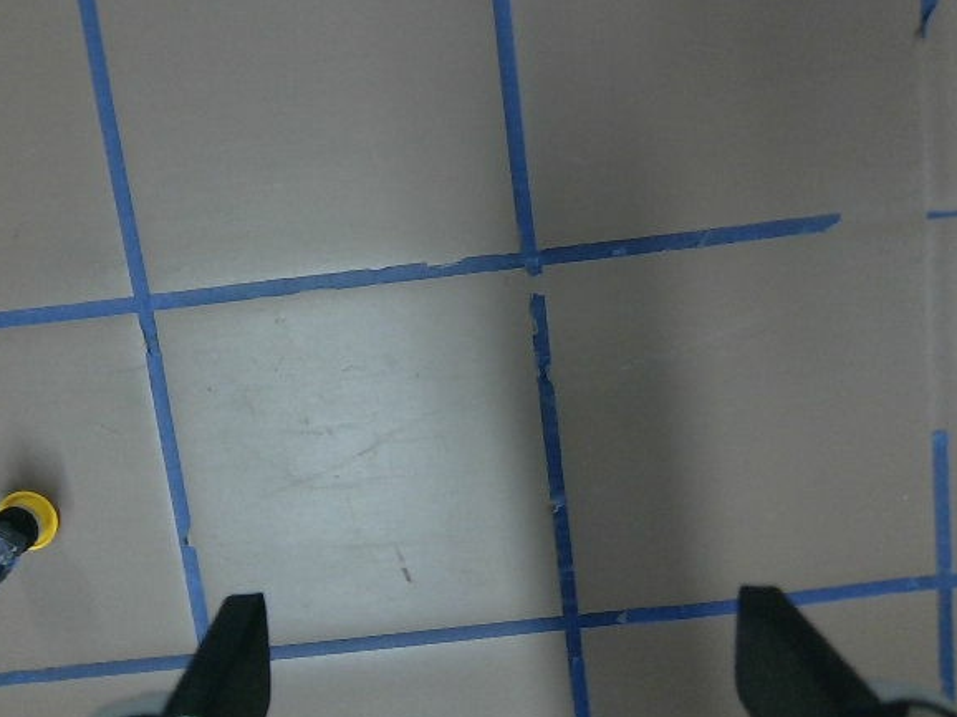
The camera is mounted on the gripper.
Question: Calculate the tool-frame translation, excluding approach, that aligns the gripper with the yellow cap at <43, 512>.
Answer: 0.264 metres left / 0.093 metres down

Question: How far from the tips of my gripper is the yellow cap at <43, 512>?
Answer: 0.422 metres

